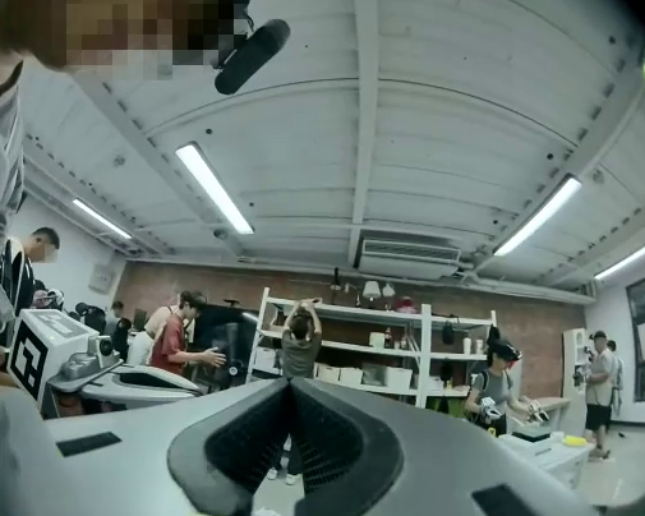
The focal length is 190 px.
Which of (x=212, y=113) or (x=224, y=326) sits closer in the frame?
(x=212, y=113)

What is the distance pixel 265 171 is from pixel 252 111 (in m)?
0.620

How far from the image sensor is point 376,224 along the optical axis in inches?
89.31

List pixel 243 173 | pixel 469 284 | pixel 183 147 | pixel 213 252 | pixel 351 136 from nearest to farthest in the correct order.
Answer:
pixel 183 147
pixel 351 136
pixel 243 173
pixel 469 284
pixel 213 252

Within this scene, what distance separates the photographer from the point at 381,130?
54.44 inches

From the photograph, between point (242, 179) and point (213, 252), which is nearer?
point (242, 179)

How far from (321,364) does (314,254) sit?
5.746ft

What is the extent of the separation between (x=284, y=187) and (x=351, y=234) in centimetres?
95.4

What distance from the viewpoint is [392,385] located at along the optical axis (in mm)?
1788

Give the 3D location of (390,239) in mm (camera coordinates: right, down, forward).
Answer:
(852, -240, 2427)

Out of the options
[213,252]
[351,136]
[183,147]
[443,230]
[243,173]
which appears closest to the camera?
[183,147]

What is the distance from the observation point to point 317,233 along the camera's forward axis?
2721 mm

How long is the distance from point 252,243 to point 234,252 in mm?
342

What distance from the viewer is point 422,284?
285.8 centimetres

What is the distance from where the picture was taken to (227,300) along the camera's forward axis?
2556 mm

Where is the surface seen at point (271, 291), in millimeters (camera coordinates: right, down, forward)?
(-814, 539, 2971)

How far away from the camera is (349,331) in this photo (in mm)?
2641

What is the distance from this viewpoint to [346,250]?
3063 millimetres

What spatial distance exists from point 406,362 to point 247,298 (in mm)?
2587

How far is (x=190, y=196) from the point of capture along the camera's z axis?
1.963 meters

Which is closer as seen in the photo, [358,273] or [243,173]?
[243,173]

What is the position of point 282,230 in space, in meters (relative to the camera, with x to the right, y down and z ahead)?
(-0.562, -0.403, 2.738)

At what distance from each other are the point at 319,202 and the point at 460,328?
254.4 cm
